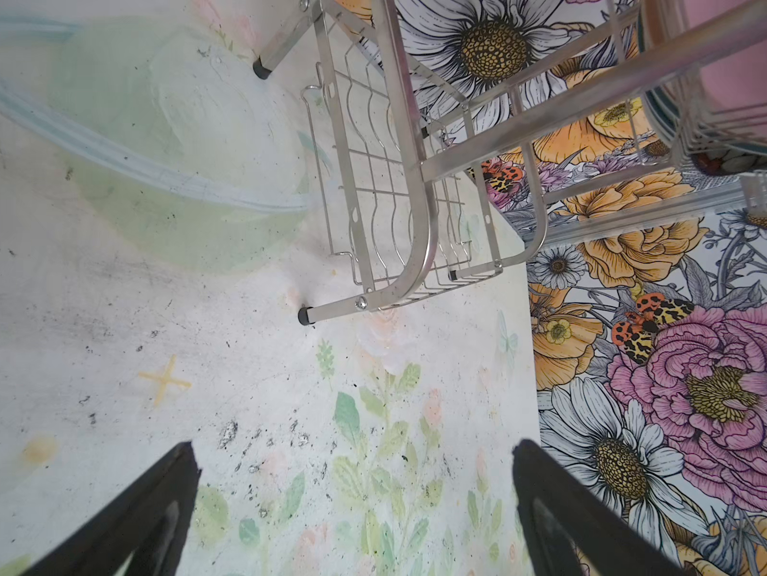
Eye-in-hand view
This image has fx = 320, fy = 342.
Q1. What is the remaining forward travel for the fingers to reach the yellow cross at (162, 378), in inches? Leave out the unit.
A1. 4

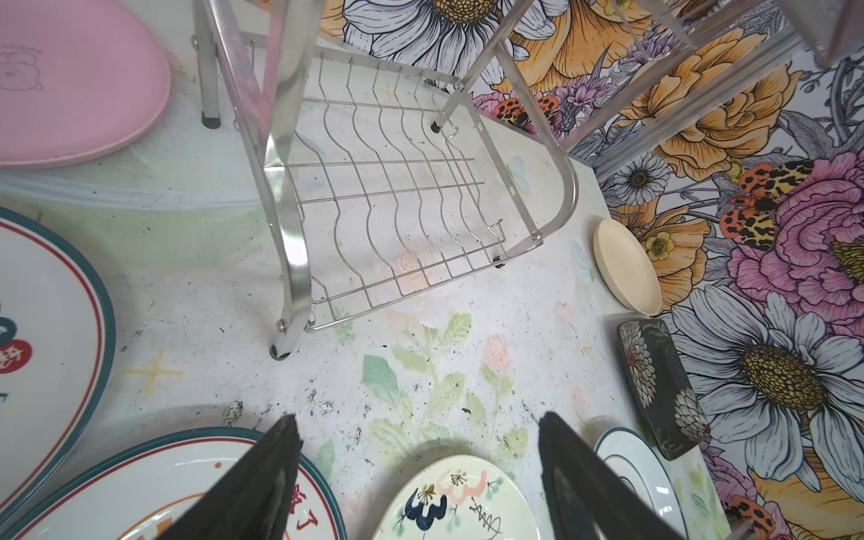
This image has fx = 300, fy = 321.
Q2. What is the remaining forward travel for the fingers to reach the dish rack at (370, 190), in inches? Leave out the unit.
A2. 12

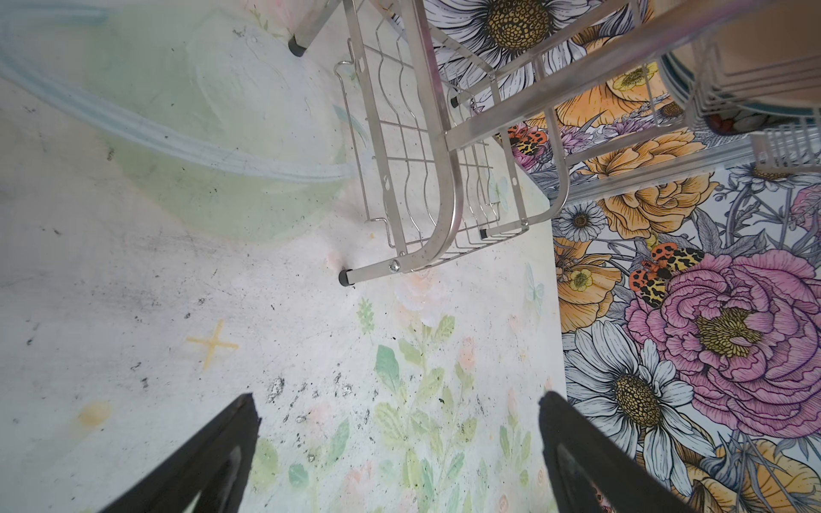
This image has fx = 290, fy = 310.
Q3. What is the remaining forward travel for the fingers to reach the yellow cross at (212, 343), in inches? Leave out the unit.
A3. 4

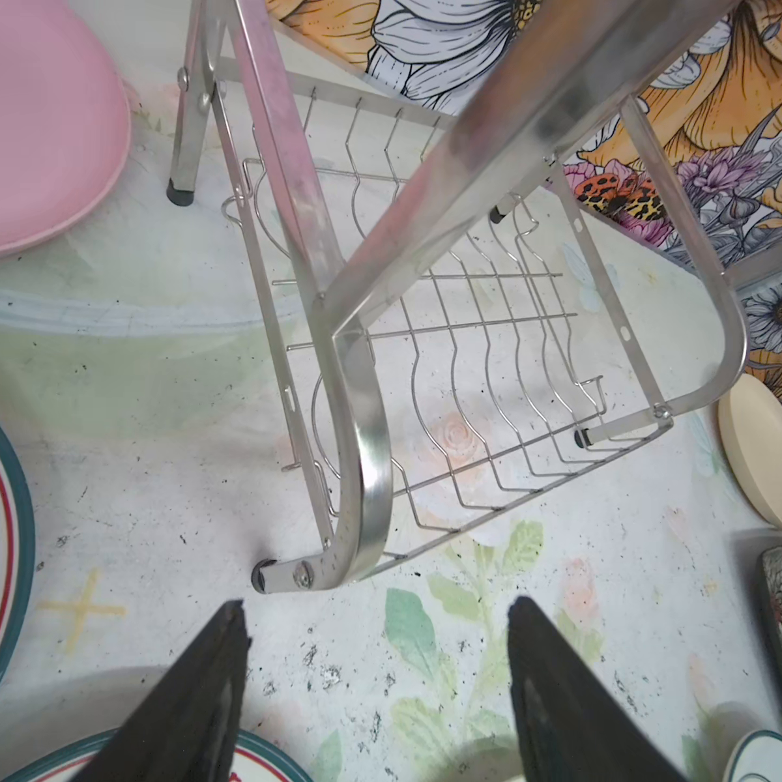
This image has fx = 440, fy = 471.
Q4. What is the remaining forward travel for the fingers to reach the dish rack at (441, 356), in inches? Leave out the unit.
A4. 10

